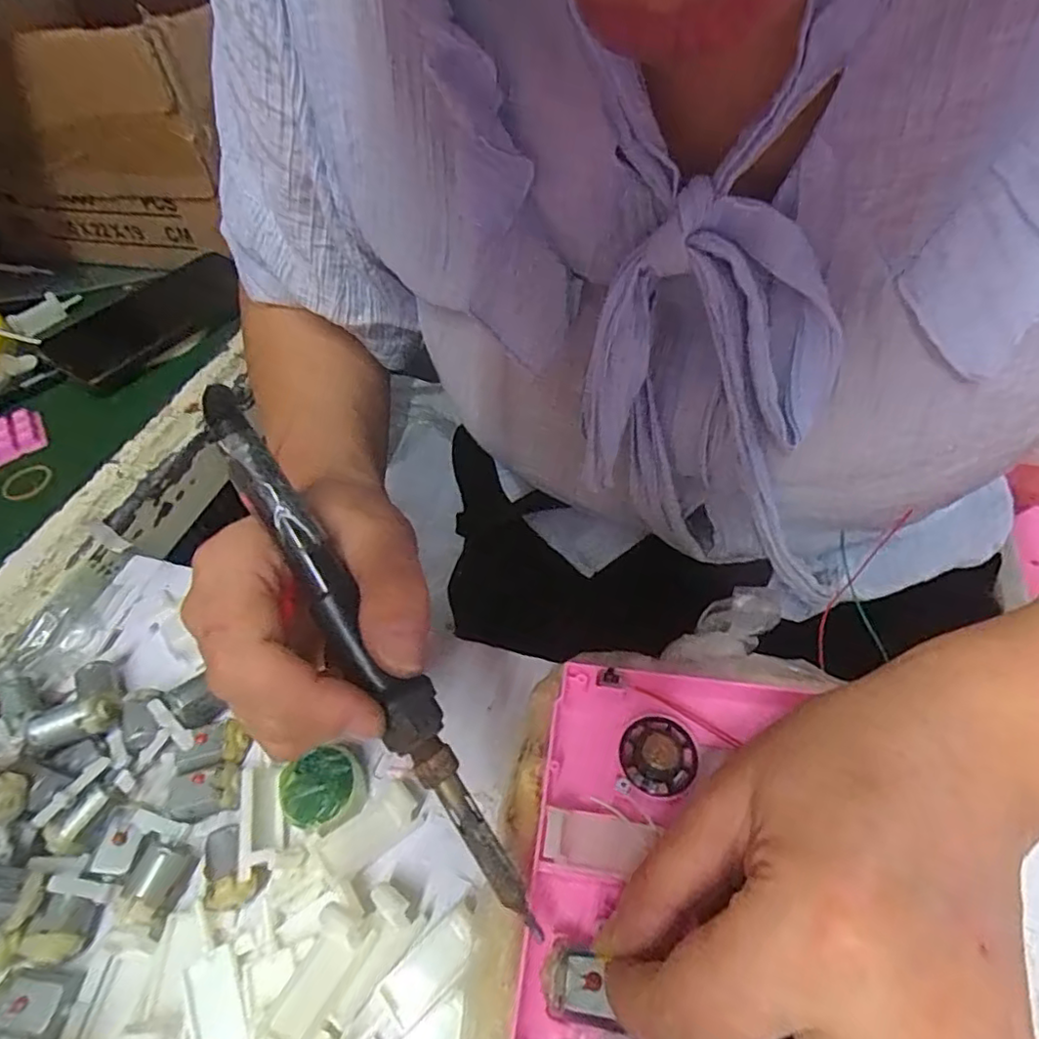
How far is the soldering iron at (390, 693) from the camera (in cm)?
19.0
